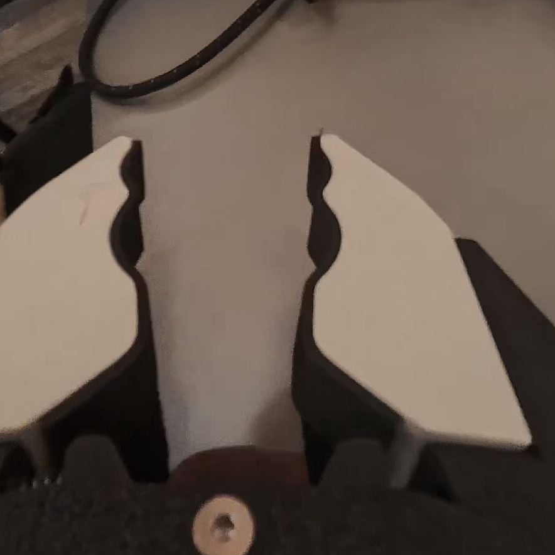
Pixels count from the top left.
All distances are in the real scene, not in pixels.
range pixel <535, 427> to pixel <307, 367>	1.1 in
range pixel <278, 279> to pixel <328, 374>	4.6 in
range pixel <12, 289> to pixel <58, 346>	0.6 in
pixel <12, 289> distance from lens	3.1 in
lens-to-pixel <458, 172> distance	7.2 in
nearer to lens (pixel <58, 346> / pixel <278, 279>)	pixel <58, 346>
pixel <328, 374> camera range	2.9 in
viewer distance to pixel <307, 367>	3.0 in
